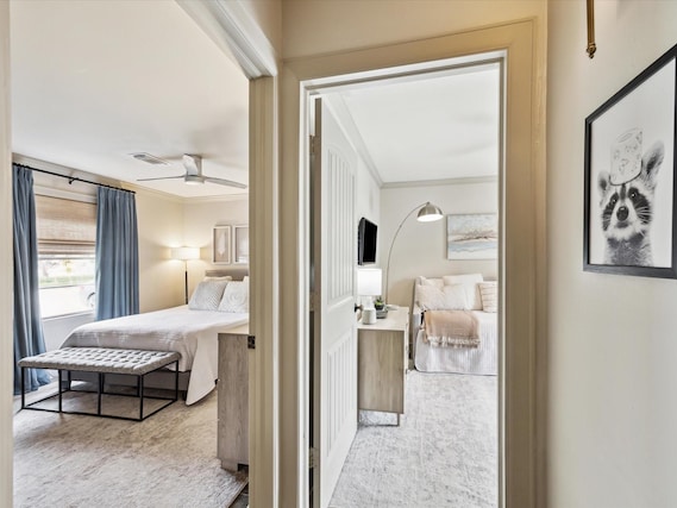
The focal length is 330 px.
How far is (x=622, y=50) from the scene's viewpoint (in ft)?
2.31

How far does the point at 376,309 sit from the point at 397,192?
91.9 inches

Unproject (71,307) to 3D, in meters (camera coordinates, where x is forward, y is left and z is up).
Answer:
(4.32, 3.42, -0.69)

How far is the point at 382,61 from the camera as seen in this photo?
1.31 m

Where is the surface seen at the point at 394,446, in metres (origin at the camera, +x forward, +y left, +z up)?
(2.28, -0.40, -1.36)

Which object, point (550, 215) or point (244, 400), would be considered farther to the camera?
point (244, 400)

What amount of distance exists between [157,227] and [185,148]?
2477mm

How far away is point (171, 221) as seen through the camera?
5.54 meters

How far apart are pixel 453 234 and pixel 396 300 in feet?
4.20

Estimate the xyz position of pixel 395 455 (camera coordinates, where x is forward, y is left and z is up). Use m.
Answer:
(2.19, -0.39, -1.36)

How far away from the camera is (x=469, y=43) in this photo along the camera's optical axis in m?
1.21

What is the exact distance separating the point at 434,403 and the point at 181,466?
207 centimetres

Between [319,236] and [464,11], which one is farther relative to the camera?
[319,236]

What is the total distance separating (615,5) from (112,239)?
5334 millimetres

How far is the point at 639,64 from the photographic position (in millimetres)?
650

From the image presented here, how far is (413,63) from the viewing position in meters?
1.27

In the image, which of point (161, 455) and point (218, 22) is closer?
point (218, 22)

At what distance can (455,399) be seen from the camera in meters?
3.04

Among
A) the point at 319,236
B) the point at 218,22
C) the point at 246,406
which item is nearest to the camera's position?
the point at 218,22

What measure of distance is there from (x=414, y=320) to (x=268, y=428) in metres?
3.00

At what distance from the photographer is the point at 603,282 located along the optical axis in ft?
2.56

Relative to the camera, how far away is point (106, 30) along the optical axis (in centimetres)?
162

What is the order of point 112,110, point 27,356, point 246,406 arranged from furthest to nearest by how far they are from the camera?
point 27,356, point 112,110, point 246,406
